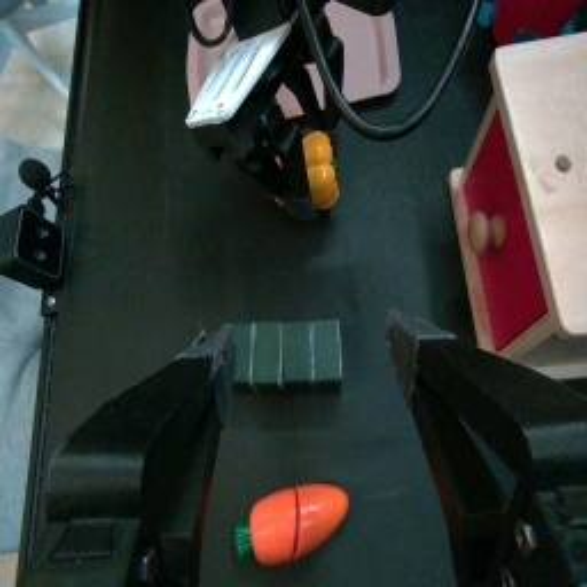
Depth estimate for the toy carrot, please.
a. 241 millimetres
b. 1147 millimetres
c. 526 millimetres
a
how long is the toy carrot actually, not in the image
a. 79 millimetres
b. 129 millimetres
a
